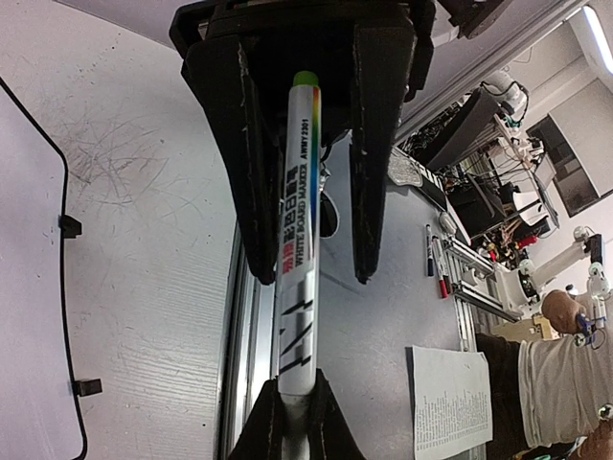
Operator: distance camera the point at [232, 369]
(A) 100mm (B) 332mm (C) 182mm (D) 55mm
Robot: (B) 332mm
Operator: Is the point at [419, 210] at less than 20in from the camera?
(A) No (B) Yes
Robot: (A) No
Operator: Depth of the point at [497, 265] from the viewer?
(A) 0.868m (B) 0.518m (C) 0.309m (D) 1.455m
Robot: (A) 0.868m
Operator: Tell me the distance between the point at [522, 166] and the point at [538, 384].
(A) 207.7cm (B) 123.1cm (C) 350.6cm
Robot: (A) 207.7cm
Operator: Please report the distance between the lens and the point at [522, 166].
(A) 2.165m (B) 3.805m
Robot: (A) 2.165m
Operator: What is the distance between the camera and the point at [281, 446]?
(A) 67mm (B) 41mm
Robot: (A) 67mm
